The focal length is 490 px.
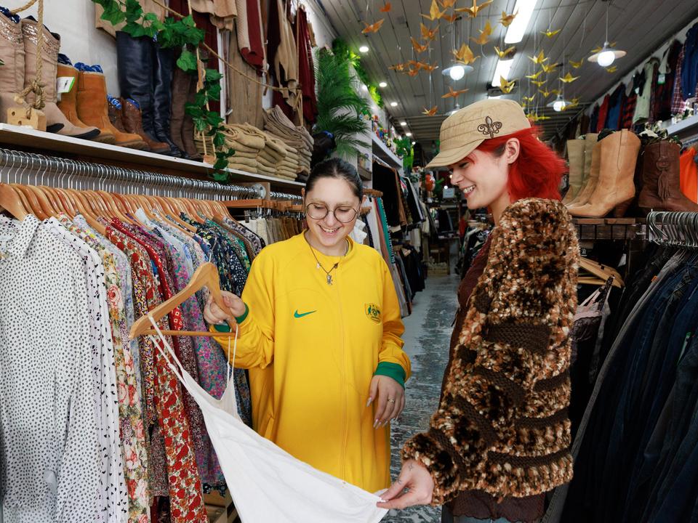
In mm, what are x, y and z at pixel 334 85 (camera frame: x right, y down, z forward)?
(-169, -2043, 5721)

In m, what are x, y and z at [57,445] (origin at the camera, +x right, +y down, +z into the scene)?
(-0.80, 0.50, 1.31)

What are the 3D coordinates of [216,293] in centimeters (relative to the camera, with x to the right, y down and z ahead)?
(-38, 9, 139)

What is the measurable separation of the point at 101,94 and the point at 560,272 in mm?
1888

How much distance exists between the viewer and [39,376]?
1354 mm

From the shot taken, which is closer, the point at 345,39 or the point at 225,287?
the point at 225,287

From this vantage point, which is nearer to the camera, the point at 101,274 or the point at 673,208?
the point at 101,274

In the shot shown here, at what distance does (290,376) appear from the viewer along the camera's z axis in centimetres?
169

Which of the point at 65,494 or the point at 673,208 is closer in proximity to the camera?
the point at 65,494

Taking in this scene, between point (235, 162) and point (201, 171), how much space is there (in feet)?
0.79

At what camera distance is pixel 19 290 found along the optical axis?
4.52 feet

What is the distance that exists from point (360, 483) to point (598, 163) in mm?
1780

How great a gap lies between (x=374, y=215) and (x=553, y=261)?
3.89 m

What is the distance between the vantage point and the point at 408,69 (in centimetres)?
495

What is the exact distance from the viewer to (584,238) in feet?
6.88

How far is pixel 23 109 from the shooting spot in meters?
1.53

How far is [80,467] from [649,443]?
4.94 feet

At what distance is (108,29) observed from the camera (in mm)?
2361

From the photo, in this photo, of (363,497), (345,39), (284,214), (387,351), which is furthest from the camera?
(345,39)

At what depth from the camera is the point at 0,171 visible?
5.81ft

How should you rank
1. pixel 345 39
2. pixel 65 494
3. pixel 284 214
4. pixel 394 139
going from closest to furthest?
pixel 65 494
pixel 284 214
pixel 345 39
pixel 394 139

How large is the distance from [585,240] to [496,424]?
1544 millimetres

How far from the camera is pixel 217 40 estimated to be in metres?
3.42
